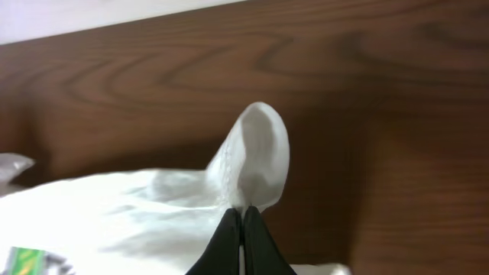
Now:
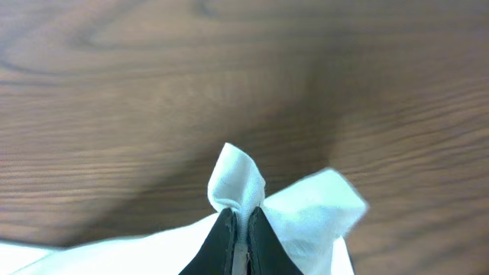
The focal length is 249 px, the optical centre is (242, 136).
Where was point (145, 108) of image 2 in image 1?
[200, 137]
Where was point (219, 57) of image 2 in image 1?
[269, 101]
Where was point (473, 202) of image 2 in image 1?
out of view
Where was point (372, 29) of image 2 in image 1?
[421, 90]
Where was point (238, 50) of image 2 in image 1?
[287, 96]
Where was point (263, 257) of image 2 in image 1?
on the gripper
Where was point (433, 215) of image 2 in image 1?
out of view
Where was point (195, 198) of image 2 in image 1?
hidden
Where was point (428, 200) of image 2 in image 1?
out of view
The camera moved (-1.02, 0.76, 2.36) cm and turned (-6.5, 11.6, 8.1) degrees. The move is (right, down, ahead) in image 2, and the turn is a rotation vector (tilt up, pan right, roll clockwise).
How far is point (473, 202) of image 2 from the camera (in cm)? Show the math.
In image 1: out of view, so can't triangulate
Estimated depth ≈ 19.6 cm
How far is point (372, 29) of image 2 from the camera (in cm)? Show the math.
In image 1: (421, 90)
Lens distortion: small
Without the rotation = (421, 90) rotated by (6.5, -11.6, -8.1) degrees = (349, 47)
Disparity in x = 349 − 372 = -23 px
Pixels from centre = 349 − 242 = 107 px
Depth = (focal length × move right − pixels from centre × move ahead) / disparity = (249 × (-1.02) − 107 × 2.36) / (-23) = (-253.98 − 252.52) / (-23) = -506.5 / (-23) = 22.0 cm
